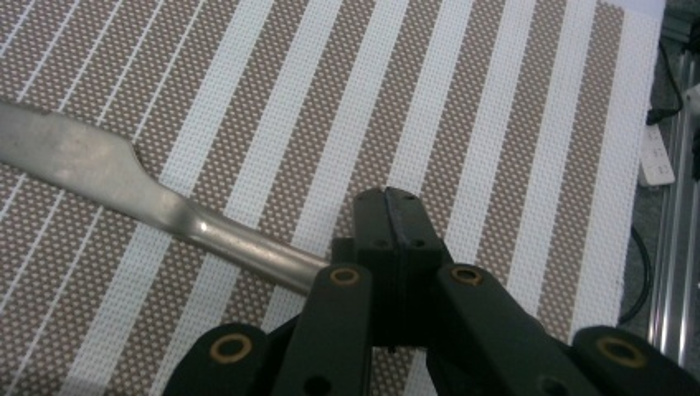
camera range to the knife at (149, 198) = 110 millimetres
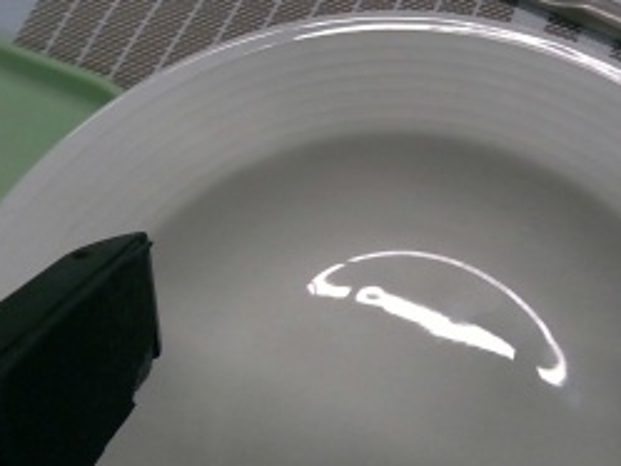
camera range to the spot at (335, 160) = 141 millimetres
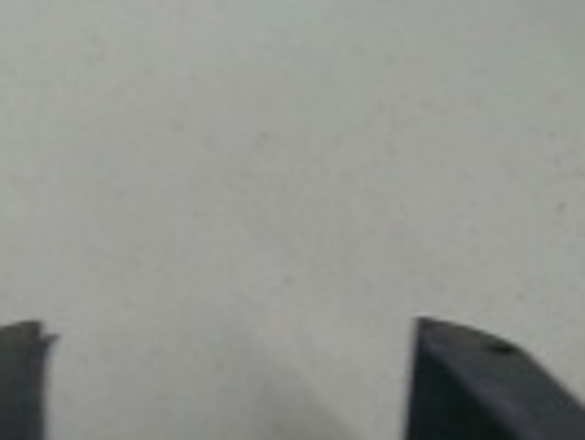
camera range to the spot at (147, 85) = 156 millimetres
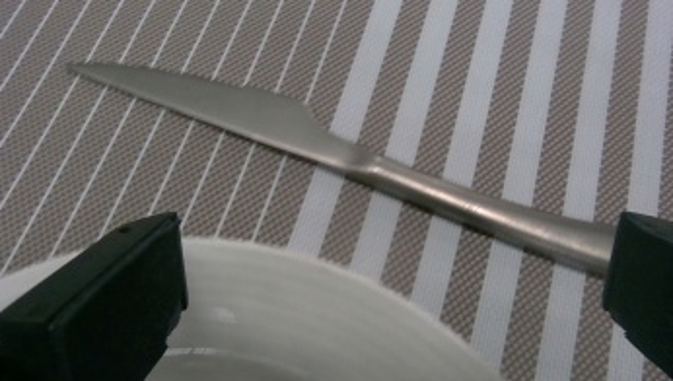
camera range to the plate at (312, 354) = 106 millimetres
